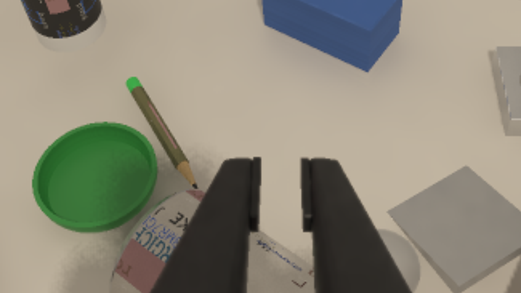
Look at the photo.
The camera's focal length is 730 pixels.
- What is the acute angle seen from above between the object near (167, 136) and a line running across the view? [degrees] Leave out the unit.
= 61
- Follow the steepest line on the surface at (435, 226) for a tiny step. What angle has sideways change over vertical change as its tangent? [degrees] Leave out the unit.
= 79
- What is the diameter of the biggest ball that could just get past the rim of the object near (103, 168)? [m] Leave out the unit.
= 0.070
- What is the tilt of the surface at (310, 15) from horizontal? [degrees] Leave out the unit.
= 89
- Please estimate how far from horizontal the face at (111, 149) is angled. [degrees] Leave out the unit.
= 1
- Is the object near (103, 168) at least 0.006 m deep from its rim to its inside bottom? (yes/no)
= yes
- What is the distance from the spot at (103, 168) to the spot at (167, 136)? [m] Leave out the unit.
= 0.045
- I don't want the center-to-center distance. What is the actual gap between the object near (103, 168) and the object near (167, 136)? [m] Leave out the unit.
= 0.008
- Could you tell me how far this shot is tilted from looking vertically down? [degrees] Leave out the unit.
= 35
